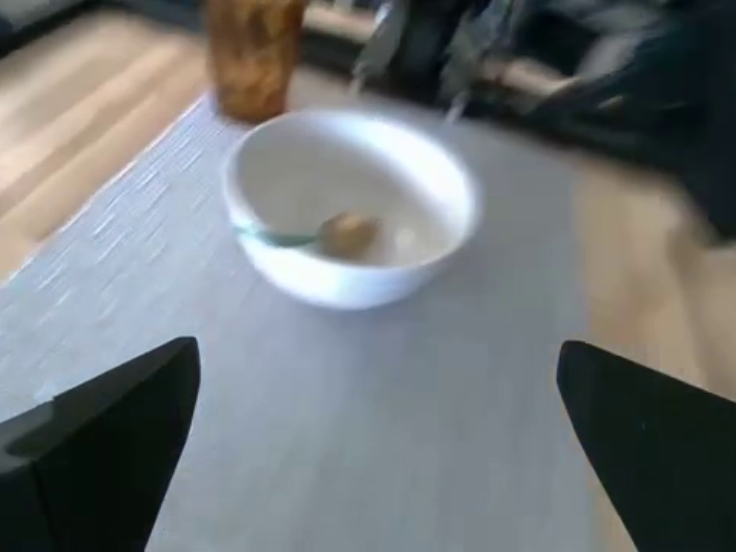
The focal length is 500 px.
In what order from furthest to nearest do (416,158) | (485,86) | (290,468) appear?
(485,86), (416,158), (290,468)

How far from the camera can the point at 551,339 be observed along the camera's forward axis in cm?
36.0

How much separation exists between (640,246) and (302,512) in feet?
1.249

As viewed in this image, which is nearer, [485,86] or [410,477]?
[410,477]

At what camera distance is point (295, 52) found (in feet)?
1.457

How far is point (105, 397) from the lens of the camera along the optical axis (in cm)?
7.3

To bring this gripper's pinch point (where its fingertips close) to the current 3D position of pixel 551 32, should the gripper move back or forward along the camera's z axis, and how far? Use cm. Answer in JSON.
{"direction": "forward", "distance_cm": 9.3}

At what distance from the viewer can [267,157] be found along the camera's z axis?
339 millimetres

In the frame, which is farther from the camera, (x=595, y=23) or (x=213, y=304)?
(x=213, y=304)

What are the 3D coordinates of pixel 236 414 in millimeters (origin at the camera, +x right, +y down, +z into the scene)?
(-74, 78, 274)

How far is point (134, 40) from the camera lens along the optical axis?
55.8 centimetres

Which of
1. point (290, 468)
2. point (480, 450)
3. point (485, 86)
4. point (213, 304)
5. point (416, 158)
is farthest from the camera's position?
point (485, 86)

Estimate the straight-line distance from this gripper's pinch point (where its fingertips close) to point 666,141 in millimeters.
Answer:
156

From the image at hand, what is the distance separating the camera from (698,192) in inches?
7.79

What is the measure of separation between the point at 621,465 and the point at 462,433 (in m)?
0.213

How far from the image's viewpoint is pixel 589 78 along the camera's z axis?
208mm

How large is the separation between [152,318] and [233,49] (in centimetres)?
24.9

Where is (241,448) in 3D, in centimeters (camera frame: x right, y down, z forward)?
(-6.8, 9.2, 26.1)

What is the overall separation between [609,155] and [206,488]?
1.722ft

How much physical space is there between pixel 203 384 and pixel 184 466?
49mm

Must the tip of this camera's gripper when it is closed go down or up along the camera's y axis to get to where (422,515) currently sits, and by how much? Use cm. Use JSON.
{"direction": "down", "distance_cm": 10.4}

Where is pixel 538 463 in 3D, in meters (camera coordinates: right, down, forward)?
(0.099, 0.109, 0.290)

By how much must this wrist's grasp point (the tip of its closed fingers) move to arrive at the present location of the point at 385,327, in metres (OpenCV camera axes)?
(0.007, 0.015, 0.229)

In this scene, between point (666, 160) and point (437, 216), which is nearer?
point (666, 160)

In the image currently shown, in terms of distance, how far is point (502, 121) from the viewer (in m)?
0.562

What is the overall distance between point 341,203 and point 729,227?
0.250 meters

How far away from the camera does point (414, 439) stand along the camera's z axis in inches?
11.23
